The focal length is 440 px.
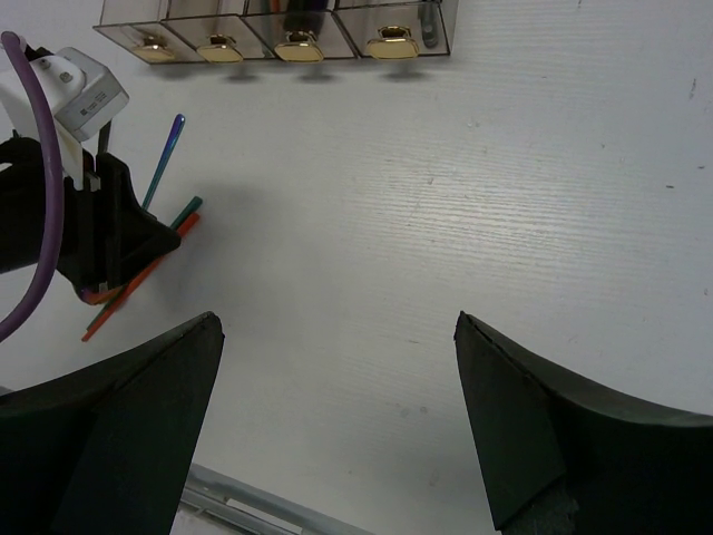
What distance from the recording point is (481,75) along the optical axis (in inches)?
13.48

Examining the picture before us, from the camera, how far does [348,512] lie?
351 mm

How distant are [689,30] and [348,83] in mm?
250

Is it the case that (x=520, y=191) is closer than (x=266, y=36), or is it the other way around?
(x=520, y=191)

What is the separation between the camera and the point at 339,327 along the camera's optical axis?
0.366 metres

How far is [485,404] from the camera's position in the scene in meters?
0.117

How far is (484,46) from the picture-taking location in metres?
0.343

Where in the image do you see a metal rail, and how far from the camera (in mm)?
(256, 504), 379 mm

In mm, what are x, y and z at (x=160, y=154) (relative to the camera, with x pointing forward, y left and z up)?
(442, 200, 122)

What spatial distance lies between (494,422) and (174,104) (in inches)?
17.69

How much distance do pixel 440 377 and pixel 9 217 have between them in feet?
0.987

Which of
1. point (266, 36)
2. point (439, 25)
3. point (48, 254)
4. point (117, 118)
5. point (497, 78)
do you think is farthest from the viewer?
point (117, 118)

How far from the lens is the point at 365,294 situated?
36.0cm

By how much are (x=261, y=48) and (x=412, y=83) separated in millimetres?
140

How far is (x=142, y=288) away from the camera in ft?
1.435

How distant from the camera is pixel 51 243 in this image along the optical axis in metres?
0.224

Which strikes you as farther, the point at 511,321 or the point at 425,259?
the point at 425,259

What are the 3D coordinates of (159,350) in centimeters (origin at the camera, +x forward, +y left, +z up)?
(10.5, 4.8, -1.8)
